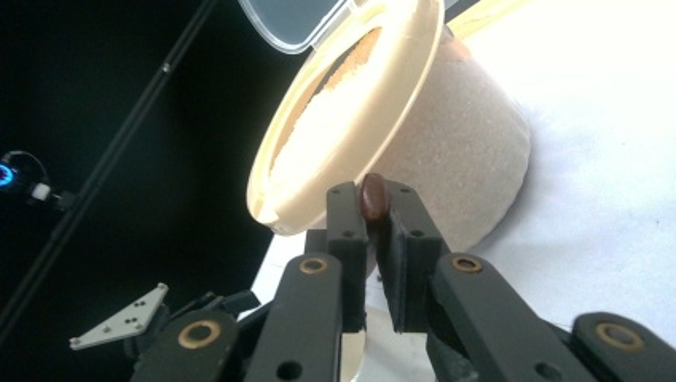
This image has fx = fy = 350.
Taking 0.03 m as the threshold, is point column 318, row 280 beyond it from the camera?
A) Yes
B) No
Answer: A)
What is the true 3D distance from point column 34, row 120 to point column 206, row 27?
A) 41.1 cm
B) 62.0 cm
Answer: B)
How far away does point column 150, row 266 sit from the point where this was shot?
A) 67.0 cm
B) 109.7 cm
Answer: B)
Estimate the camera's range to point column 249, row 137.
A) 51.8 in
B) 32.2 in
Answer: A)
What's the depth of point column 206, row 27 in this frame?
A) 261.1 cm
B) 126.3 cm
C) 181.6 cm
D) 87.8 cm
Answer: B)
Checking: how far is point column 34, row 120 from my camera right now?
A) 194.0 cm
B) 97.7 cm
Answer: B)
